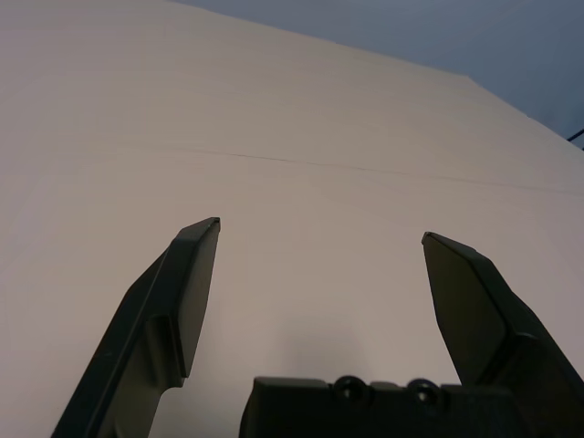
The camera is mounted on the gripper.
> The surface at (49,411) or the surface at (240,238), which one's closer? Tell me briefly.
I'd say the surface at (49,411).
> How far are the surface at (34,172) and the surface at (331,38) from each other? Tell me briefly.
Looks like 0.595 meters.
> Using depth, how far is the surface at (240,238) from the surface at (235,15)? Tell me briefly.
It's about 0.543 meters.
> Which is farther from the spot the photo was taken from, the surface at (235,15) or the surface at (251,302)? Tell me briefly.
I'd go with the surface at (235,15).
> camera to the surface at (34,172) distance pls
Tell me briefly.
Somewhere near 0.236 meters.
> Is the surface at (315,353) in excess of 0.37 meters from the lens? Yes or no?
No.
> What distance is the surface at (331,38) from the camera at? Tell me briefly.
Approximately 0.678 meters.
